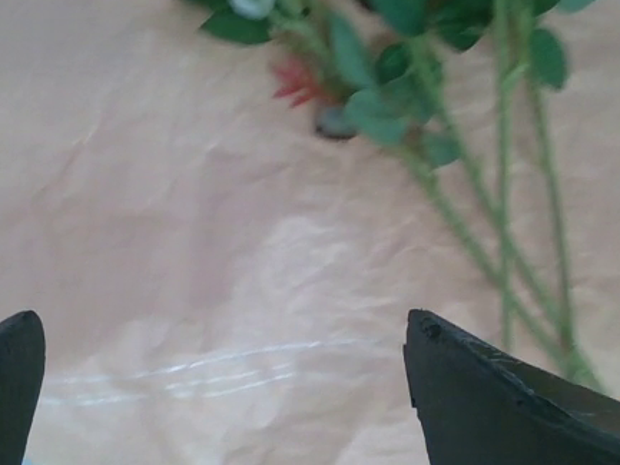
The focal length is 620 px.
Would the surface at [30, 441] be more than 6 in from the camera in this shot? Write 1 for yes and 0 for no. 1
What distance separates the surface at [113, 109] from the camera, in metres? ~0.325 m
